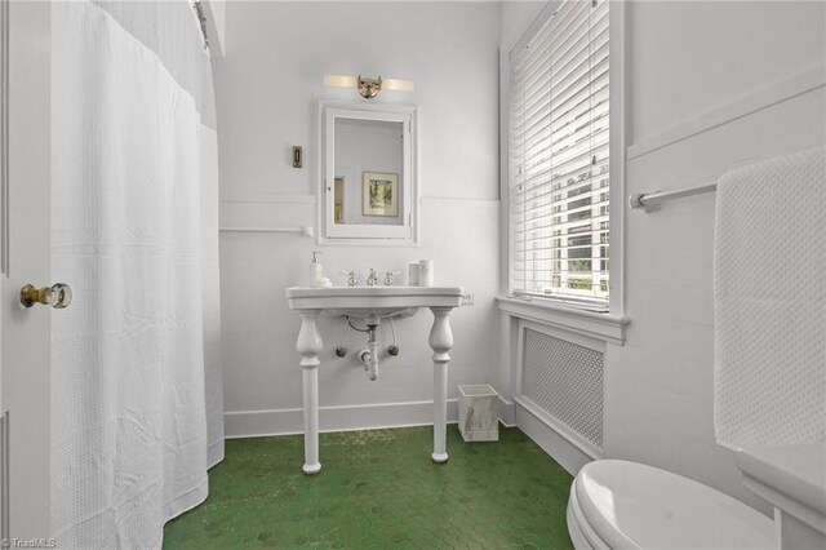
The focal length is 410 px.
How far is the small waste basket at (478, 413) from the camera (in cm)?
206.6
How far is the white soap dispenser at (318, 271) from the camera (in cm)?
206.4
